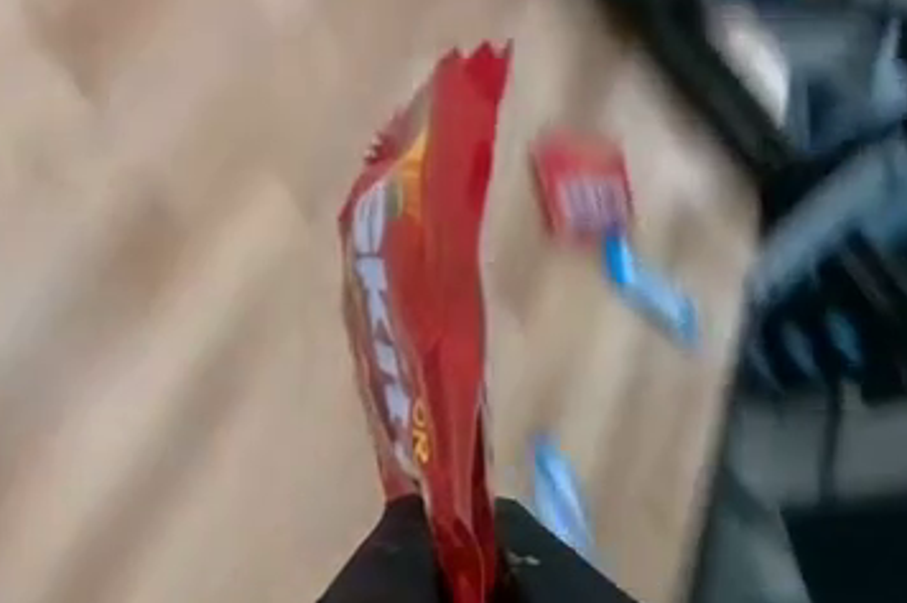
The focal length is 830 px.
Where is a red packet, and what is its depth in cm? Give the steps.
Location: (579, 164)
Opposite edges: (570, 133), (597, 239)
Apparent span = √((597 - 570)² + (239 - 133)²) = 109 px
True span ≈ 7.9 cm
Depth = focal length × true span / apparent span = 830 × 7.9 / 109 = 60.2 cm
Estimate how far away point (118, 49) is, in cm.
38.1
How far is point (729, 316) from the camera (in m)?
0.639
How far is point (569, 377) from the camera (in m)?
0.511
